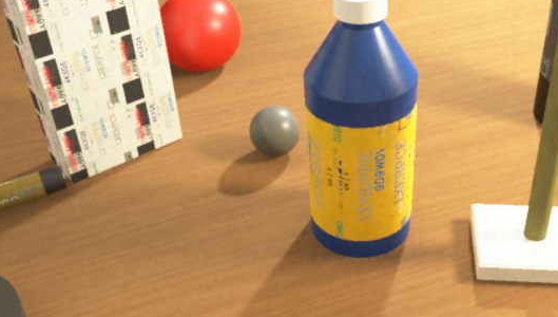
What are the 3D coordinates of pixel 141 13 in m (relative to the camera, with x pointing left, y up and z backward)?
(0.099, 0.105, -0.513)

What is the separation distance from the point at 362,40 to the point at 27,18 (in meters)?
0.226

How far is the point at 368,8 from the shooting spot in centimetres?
37.4

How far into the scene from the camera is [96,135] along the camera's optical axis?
0.536 metres

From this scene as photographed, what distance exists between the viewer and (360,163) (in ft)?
1.343

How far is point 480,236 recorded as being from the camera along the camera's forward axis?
44.0cm

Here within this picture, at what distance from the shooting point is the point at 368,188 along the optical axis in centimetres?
42.0

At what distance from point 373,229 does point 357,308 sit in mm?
51

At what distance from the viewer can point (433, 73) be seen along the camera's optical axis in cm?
64.7

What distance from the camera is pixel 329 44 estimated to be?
0.395 meters

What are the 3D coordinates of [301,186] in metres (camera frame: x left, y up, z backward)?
(-0.017, -0.021, -0.520)

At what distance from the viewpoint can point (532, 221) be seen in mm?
425

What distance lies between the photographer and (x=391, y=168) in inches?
16.39

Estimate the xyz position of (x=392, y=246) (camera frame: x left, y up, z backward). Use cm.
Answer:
(-7.5, -5.8, -45.5)
